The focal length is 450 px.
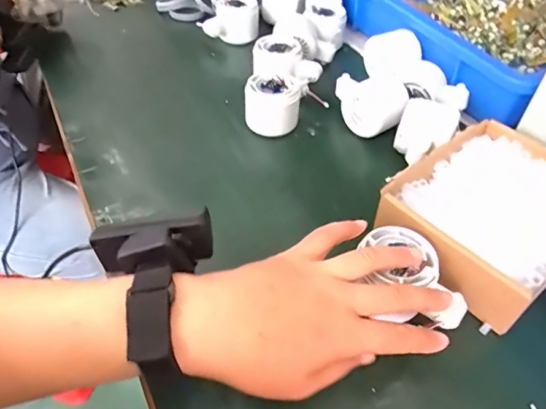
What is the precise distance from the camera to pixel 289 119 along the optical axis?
48.2 centimetres

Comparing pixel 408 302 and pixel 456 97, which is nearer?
pixel 408 302

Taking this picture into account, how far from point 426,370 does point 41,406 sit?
970 millimetres

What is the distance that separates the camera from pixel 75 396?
996 millimetres

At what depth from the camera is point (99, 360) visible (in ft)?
0.830

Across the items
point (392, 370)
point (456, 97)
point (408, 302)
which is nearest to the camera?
point (408, 302)

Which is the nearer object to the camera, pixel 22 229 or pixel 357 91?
pixel 357 91

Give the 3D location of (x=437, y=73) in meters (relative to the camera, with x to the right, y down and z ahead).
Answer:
(0.185, -0.149, 0.503)

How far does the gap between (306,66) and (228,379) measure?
398 mm

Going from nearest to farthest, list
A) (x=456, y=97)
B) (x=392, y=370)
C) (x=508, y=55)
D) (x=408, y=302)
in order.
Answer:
(x=408, y=302) → (x=392, y=370) → (x=456, y=97) → (x=508, y=55)

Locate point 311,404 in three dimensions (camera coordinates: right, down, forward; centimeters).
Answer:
(2.5, 13.1, 29.1)

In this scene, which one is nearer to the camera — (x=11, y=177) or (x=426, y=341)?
(x=426, y=341)

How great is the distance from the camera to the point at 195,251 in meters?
0.281

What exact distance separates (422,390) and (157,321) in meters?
0.192

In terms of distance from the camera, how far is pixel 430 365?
0.319 m

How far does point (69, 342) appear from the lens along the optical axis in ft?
0.807

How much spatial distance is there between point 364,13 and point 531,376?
507 millimetres

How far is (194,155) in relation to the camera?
1.707 feet

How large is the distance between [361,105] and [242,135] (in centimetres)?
13.7

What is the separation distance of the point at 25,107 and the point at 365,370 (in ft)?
2.377

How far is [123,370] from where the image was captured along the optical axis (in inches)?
10.20

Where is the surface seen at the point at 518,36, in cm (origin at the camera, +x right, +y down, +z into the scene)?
(35.1, -24.1, 63.7)

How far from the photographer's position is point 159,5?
0.711m
